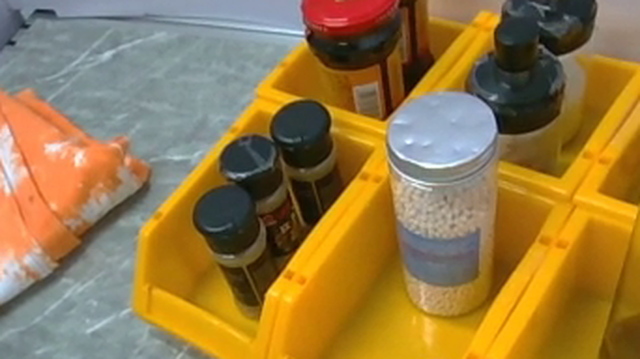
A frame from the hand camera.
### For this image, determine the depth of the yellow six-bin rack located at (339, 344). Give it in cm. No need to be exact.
Close to 50 centimeters.

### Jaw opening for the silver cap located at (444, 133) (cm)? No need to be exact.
Best guess: 6 centimeters.

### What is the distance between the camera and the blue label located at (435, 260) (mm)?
It's about 443 millimeters away.

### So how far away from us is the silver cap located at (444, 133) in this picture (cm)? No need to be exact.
Maybe 39 centimeters.

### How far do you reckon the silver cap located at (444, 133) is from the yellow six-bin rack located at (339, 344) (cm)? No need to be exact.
It's about 17 centimeters.

